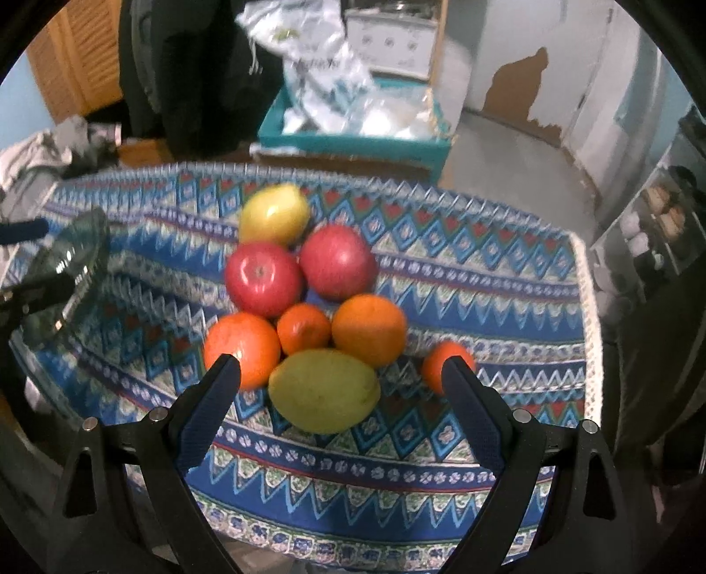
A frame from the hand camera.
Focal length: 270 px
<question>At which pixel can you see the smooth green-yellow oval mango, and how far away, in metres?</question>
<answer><324, 391>, 0.17 m</answer>
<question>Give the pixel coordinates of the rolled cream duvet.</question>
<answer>There isn't a rolled cream duvet in this view.</answer>
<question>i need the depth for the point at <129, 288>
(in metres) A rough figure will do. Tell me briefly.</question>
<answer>Roughly 0.25 m from the viewpoint.</answer>
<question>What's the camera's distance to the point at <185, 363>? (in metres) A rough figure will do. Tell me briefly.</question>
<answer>0.23 m, roughly.</answer>
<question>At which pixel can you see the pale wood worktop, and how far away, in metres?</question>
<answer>I don't see the pale wood worktop anywhere in the frame.</answer>
